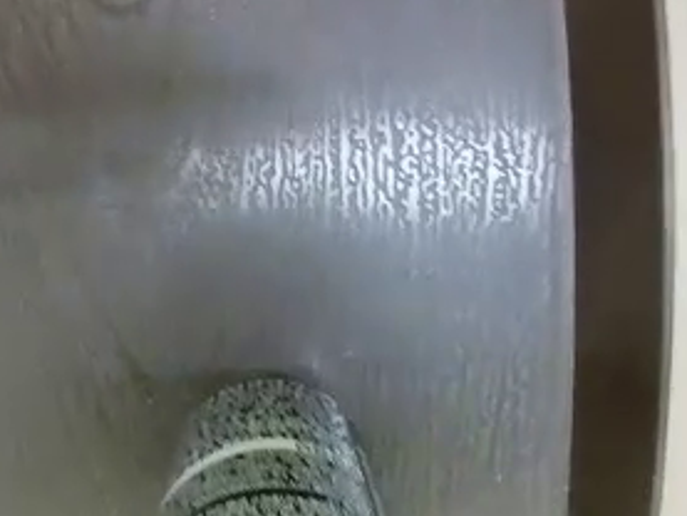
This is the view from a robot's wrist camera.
Could you work out the distance between the brown tray at x=184, y=199 and pixel x=331, y=244? 4.0 cm.
I'd like the distance from the camera to the brown tray at x=184, y=199. 23.0 cm.
Need depth of pixel x=522, y=58 from the camera. 23.3 cm.
I'd like the distance from the camera to pixel x=13, y=514. 23.8 cm.
